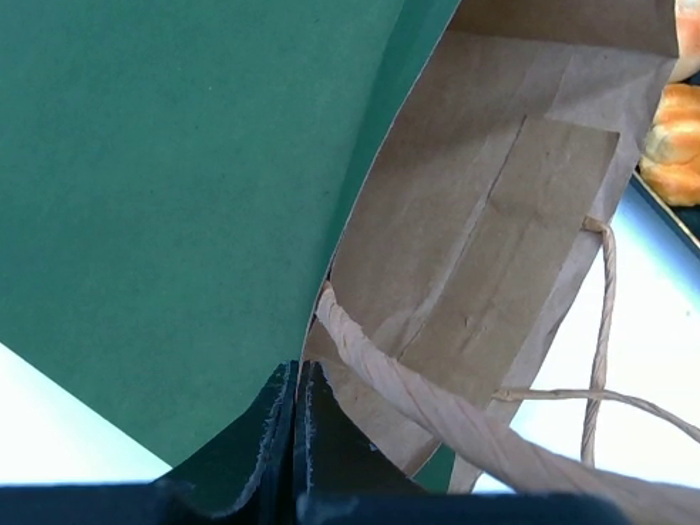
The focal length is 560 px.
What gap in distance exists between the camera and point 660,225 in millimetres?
315

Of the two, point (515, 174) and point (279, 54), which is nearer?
point (279, 54)

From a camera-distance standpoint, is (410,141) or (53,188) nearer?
(53,188)

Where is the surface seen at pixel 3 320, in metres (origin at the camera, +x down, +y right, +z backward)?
(0.021, -0.123, -0.192)

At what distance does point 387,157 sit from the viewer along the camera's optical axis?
0.246 meters

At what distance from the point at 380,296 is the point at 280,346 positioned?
86 millimetres

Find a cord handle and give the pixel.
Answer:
(473,428)

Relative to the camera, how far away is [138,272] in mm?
180

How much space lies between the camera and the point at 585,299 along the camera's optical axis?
30.9 centimetres

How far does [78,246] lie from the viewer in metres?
0.188

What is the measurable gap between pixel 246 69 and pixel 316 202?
5.3cm

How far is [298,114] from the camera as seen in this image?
16.9 cm

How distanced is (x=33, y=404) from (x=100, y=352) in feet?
0.590

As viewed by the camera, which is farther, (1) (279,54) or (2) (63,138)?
(2) (63,138)

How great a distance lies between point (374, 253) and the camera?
0.240m

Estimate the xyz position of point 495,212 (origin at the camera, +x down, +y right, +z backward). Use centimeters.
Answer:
(-2.1, 6.3, -24.1)

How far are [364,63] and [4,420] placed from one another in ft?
0.973

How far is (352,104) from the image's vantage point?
0.536ft
